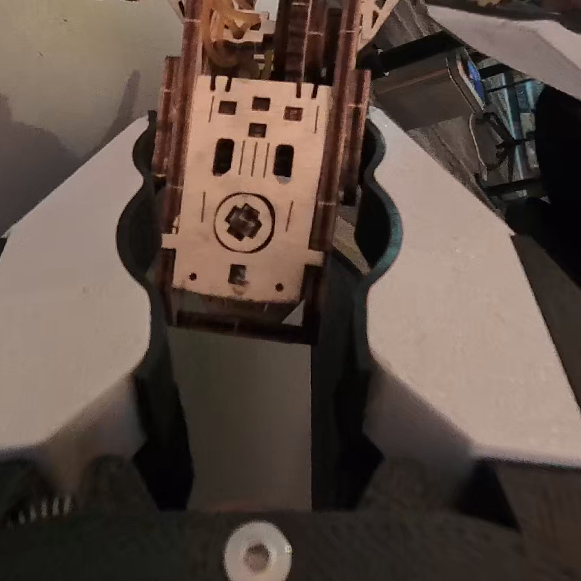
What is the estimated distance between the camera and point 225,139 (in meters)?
0.115

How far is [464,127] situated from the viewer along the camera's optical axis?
3650 millimetres

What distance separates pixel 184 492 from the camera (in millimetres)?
177

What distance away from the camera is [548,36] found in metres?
0.124

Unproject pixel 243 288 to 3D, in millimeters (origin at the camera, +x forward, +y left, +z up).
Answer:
(120, 11, 2)

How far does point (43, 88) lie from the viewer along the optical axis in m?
0.141

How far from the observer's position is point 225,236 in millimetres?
118

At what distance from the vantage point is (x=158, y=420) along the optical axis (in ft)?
0.266

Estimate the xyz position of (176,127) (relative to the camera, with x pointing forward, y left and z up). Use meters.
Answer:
(0.114, 0.025, 0.037)

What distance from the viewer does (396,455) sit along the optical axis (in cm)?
7.8

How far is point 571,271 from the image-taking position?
0.376 meters
